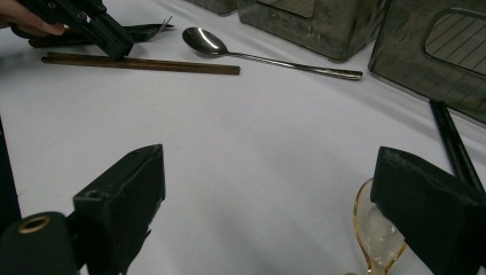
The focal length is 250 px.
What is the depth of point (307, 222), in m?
0.139
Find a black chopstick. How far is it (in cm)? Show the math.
Position in the image: (453, 142)
Edge pixels: (446, 151), (463, 143)
Span in pixels = √((463 - 446)² + (151 - 143)²) = 19 px
Actual span ≈ 1.2 cm
Depth = focal length × actual span / span in pixels = 250 × 1.2 / 19 = 15.8 cm
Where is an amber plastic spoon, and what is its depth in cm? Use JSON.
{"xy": [374, 229], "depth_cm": 13.2}
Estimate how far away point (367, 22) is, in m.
0.213
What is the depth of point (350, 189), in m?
0.148
